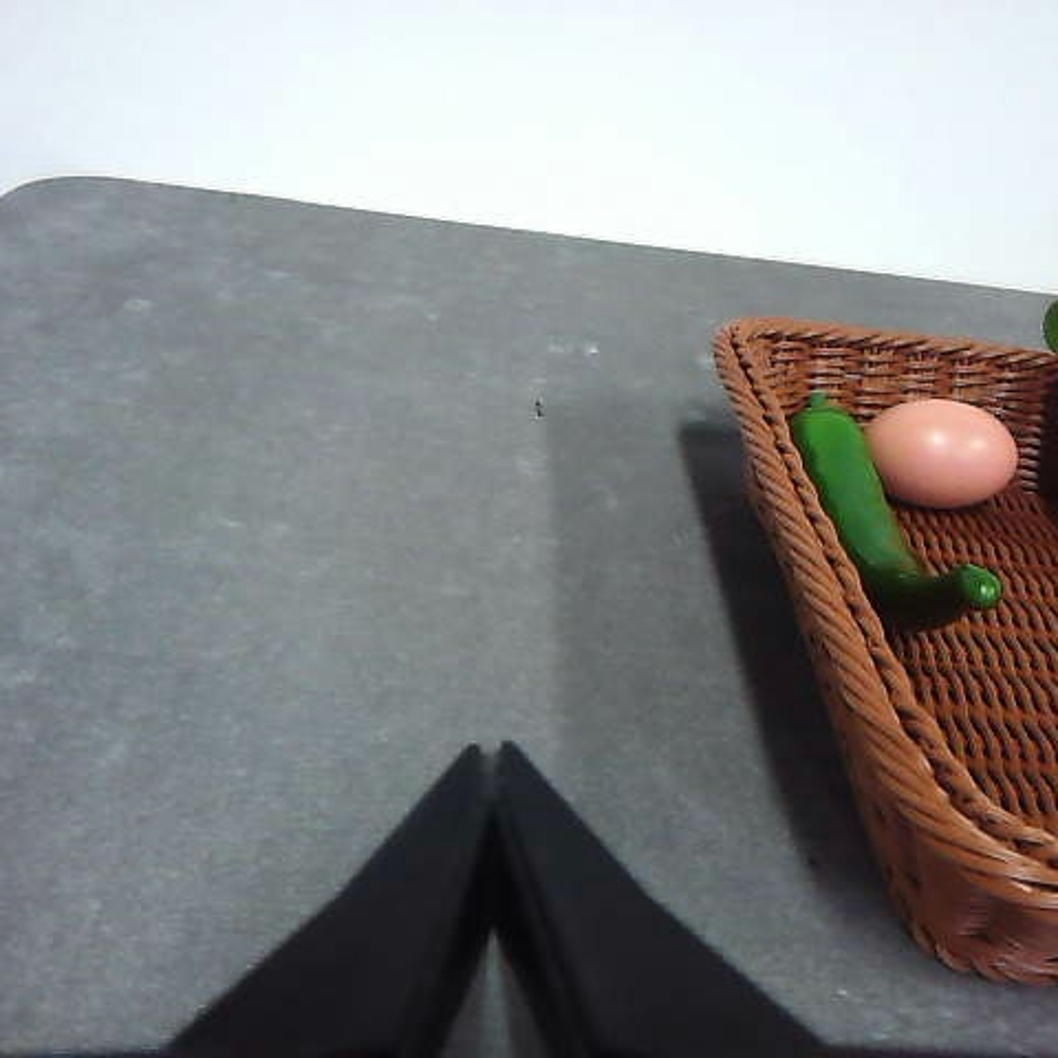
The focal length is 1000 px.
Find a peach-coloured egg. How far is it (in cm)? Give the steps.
Position in the image: (940, 452)
Edge pixels: (942, 400), (942, 508)
Apparent size = 508 − 400 = 108 px
Physical size ≈ 4.3 cm
Distance from the camera = focal length × physical size ÷ apparent size = 1000 × 4.3 ÷ 108 = 39.8 cm
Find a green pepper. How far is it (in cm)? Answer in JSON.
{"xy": [867, 503], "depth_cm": 35.5}
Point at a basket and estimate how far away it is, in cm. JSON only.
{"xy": [940, 818], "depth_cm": 20.3}
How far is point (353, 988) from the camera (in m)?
0.073
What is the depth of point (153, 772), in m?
0.266
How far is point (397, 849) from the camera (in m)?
0.094
